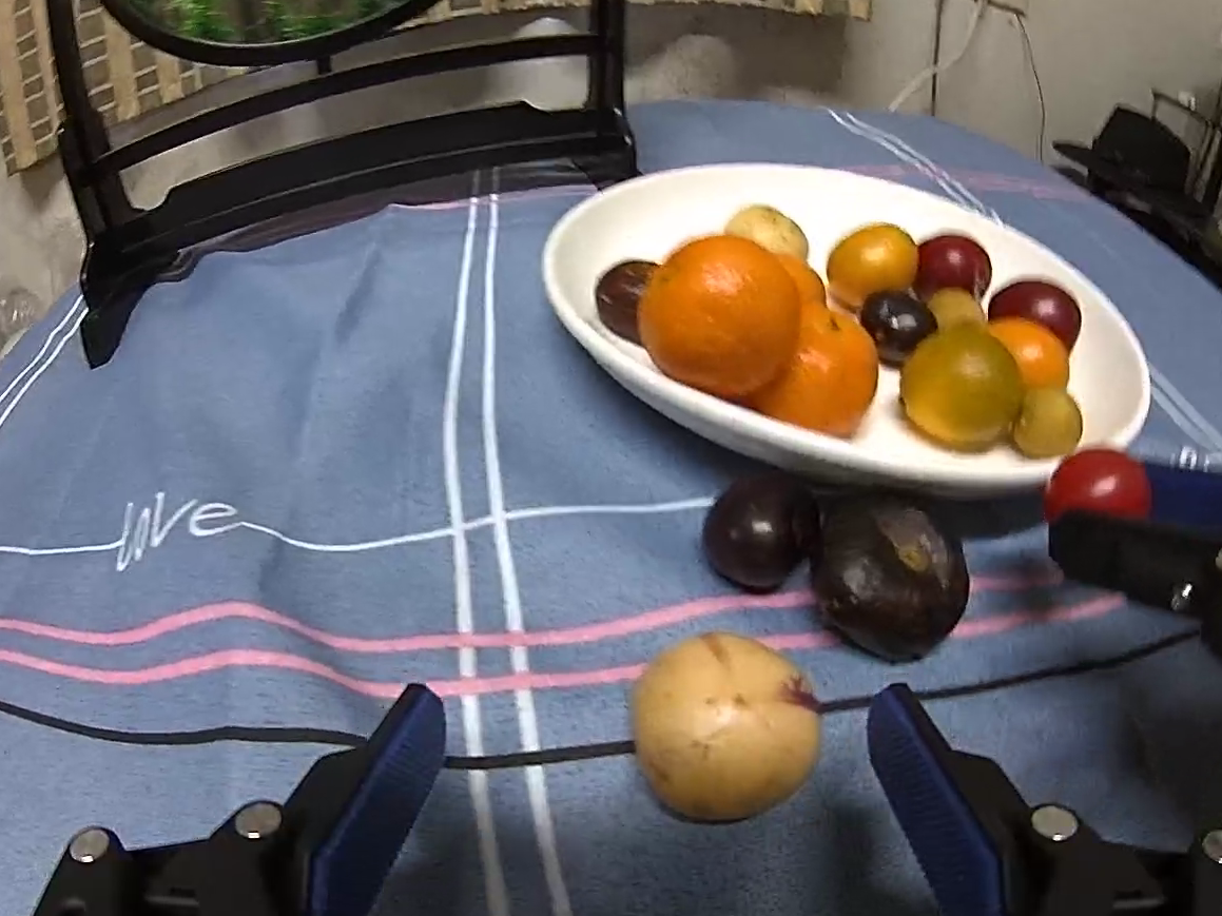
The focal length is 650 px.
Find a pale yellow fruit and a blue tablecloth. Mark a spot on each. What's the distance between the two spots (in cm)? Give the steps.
Pale yellow fruit: pixel (721, 725), depth ≈ 11.9 cm
Blue tablecloth: pixel (231, 437), depth ≈ 20.7 cm
Difference in the image plane ≈ 18.6 cm
Depth difference = 20.7 − 11.9 = 8.8 cm
Distance = √(difference in the image plane² + depth difference²) = √(18.6² + 8.8²) = 20.6 cm
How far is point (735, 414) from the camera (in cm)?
16.4
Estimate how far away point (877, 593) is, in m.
0.146
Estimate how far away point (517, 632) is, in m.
0.161
